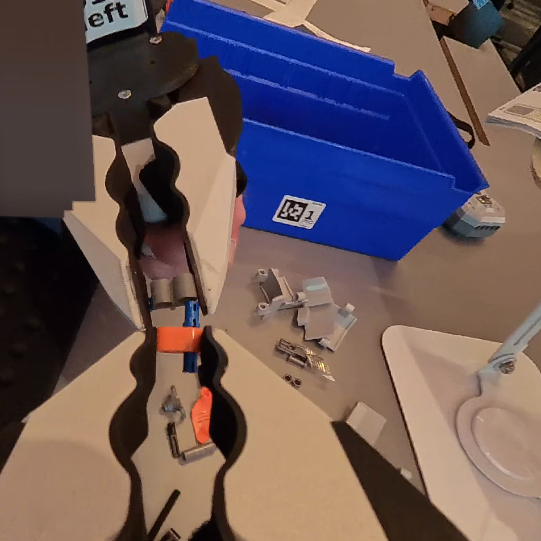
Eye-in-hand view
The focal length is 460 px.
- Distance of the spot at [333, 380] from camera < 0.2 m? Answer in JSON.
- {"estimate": false}
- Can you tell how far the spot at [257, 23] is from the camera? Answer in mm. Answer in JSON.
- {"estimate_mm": 541}
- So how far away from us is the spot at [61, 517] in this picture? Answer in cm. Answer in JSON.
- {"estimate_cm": 6}
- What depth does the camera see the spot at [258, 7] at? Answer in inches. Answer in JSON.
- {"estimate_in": 39}
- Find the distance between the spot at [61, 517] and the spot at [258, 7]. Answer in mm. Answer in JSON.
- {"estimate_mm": 1068}
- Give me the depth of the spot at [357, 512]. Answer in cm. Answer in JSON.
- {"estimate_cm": 7}
